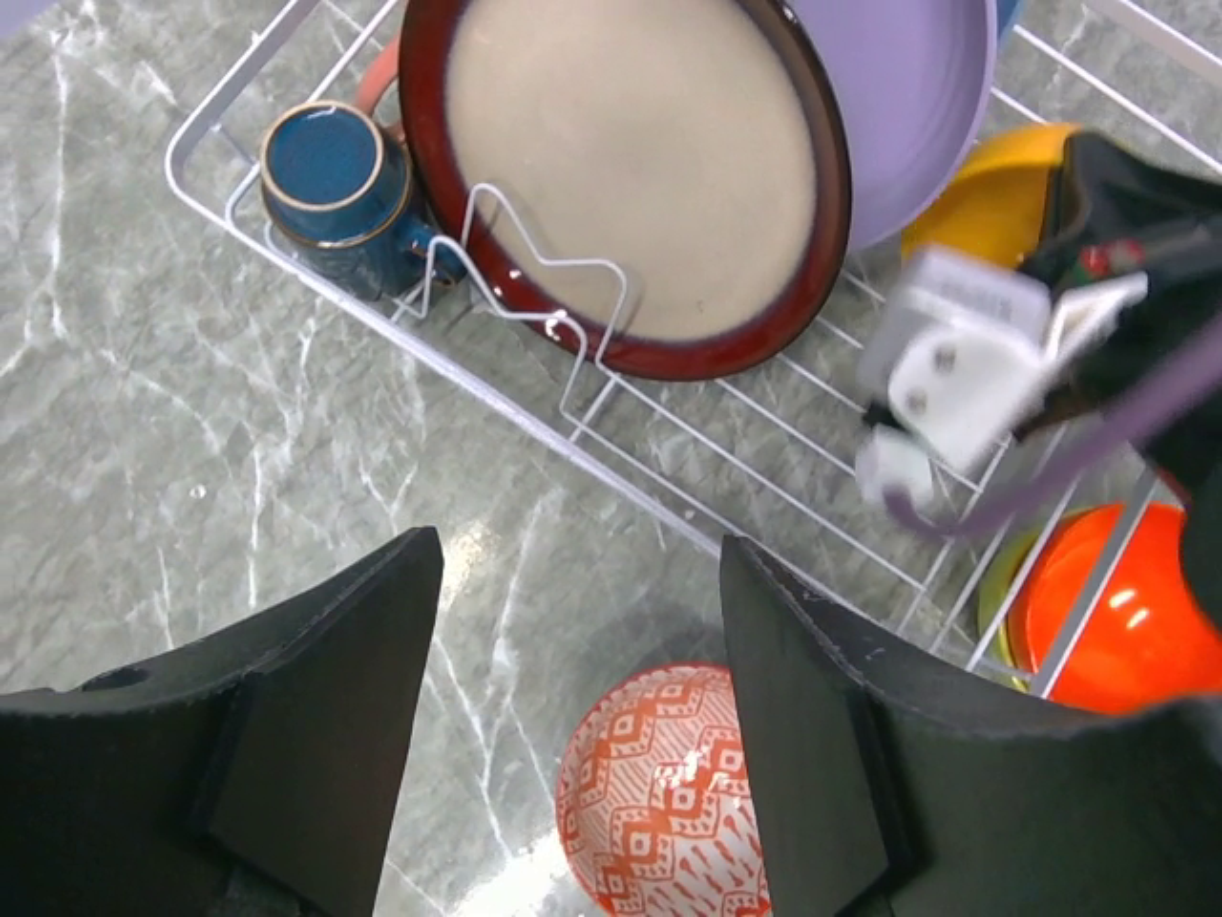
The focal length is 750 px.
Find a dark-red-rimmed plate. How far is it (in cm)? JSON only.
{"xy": [659, 138], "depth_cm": 29.8}
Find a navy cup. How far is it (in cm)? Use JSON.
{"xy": [340, 199], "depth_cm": 30.1}
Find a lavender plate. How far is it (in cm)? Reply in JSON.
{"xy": [909, 65], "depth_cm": 29.0}
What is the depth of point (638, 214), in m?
0.33
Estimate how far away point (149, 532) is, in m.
0.38
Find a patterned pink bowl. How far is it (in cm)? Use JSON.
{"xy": [655, 816], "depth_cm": 36.8}
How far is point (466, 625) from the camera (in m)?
0.39
